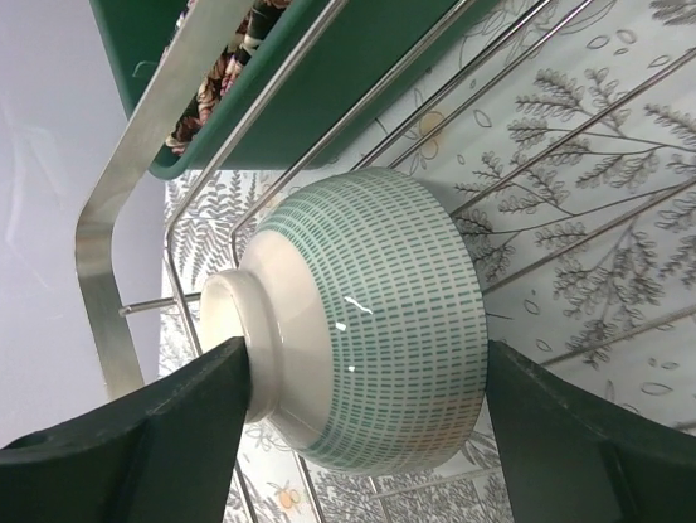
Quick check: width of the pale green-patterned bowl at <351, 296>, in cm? Maybe 7.1 centimeters.
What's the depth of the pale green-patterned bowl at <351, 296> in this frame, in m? Estimated at 0.132 meters.
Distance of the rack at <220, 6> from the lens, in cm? 12.0 centimeters or so.
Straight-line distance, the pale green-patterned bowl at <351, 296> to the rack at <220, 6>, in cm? I get 7.9 centimeters.
